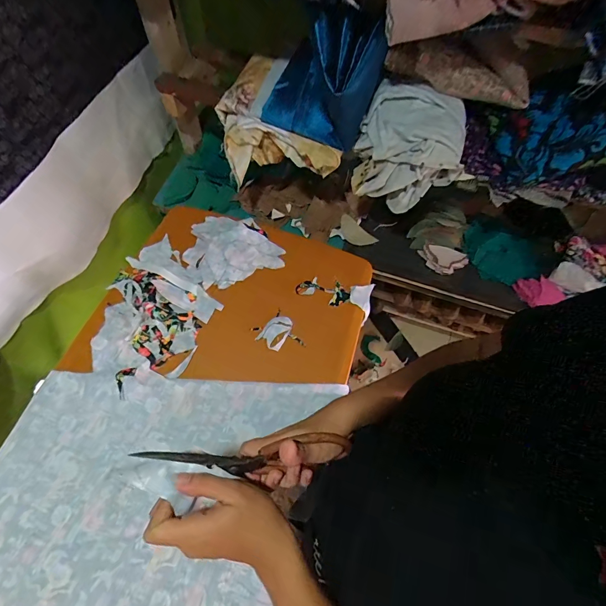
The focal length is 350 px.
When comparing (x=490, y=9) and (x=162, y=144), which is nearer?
(x=490, y=9)

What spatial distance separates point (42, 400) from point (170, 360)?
8.40 inches

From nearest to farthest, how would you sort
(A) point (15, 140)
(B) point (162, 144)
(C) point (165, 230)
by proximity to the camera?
(A) point (15, 140)
(C) point (165, 230)
(B) point (162, 144)

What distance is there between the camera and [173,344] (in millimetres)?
641

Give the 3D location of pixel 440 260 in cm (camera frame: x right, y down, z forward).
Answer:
(33.1, -10.3, 85.1)

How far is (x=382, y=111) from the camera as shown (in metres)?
0.63

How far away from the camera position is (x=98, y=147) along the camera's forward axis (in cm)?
78.7

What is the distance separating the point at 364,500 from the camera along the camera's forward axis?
0.35 metres

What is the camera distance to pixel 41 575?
0.48 metres

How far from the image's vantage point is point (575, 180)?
0.61 meters

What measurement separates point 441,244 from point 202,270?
568 millimetres

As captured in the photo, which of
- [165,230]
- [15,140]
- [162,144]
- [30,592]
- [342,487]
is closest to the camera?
[342,487]

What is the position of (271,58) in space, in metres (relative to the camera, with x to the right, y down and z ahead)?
(-0.061, -0.474, 0.687)

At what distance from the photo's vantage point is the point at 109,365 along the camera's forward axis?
62.0cm

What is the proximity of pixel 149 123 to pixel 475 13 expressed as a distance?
77.8 centimetres

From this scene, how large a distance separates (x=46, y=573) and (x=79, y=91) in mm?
801

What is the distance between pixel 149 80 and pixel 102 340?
0.63 m

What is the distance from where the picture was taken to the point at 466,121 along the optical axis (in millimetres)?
650

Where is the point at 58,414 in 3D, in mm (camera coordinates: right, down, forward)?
(-399, 183, 578)

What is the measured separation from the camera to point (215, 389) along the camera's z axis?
592mm

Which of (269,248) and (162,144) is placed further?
(162,144)

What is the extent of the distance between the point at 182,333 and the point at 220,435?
0.20m

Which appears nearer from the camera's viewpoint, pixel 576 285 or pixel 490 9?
pixel 490 9
